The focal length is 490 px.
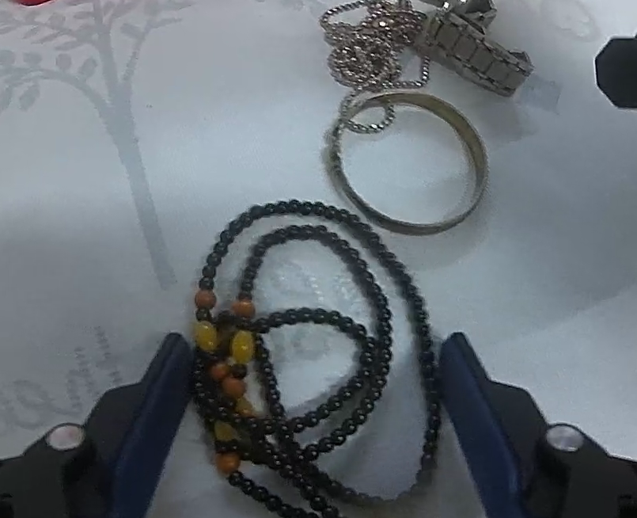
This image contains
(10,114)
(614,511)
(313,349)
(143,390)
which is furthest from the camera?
(10,114)

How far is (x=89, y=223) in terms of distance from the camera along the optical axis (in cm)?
13.2

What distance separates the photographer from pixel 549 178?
147 millimetres

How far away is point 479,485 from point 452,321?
0.169 ft

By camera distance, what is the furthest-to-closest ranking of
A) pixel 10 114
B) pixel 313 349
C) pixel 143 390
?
pixel 10 114 > pixel 313 349 > pixel 143 390

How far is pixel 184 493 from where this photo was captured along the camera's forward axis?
10.7 cm

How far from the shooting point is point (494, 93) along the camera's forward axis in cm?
16.0

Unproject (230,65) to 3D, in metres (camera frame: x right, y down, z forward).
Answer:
(-0.030, -0.066, 0.156)

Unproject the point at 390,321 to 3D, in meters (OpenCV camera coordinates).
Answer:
(0.019, 0.016, 0.125)

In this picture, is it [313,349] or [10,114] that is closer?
[313,349]

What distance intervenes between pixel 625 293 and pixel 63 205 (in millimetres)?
177

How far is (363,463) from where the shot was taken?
11.3 centimetres

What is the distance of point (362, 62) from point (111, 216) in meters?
0.097

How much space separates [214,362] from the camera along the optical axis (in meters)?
0.115

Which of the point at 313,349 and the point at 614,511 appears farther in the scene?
the point at 313,349

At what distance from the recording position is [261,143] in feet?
0.476

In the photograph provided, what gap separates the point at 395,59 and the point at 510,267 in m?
0.083

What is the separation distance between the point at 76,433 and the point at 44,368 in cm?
5.1

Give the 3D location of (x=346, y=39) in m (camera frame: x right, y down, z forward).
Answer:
(0.010, -0.079, 0.163)

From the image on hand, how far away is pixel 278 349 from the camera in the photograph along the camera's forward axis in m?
0.123

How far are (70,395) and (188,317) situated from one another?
1.56 inches

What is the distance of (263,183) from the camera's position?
14.0cm
